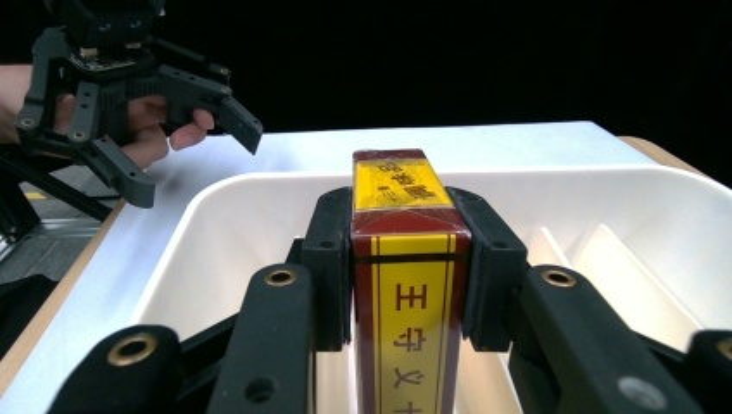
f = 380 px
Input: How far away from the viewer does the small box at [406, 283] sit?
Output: 7.9 cm
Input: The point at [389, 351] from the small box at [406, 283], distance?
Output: 2.0 cm
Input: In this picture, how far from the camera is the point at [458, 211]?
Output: 8.5 cm
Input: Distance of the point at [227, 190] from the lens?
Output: 16.5 cm
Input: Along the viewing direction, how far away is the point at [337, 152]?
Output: 37.1 cm
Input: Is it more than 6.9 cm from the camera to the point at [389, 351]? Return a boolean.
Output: true
